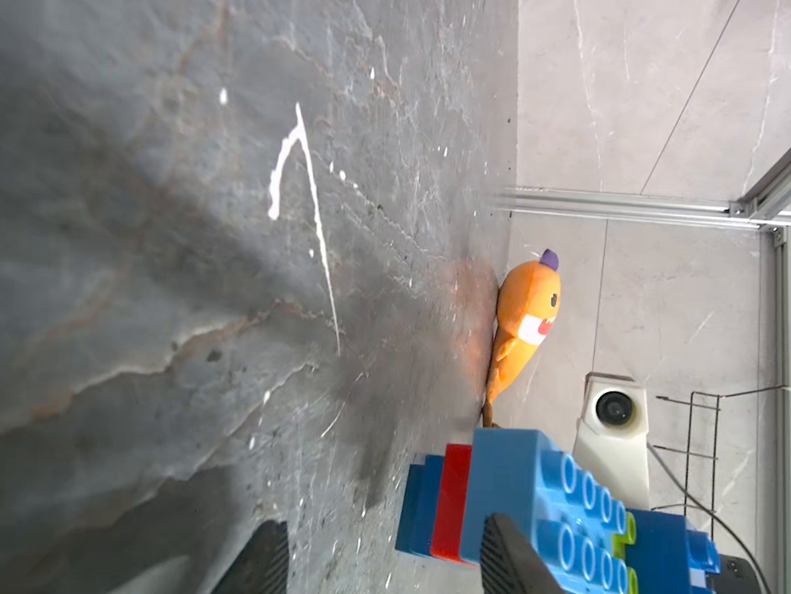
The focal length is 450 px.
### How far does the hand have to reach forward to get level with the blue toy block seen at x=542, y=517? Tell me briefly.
I'd say 31mm.

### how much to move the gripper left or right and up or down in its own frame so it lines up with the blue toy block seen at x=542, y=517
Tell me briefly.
It's 48mm right and 30mm down in the gripper's frame.

